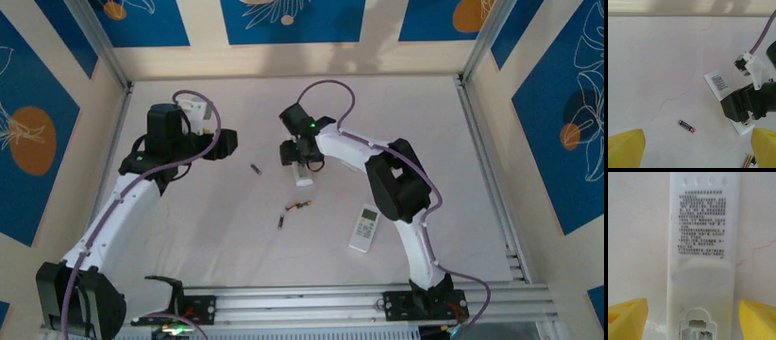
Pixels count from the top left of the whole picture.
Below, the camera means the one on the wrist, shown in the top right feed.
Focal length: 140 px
On which side, left or right, of the fingers is the remote near <717, 83>?
right
How far in front of the tool tip does the remote near <717, 83> sit along the approach axis, ignoring sideways offset (cm)?
26.8
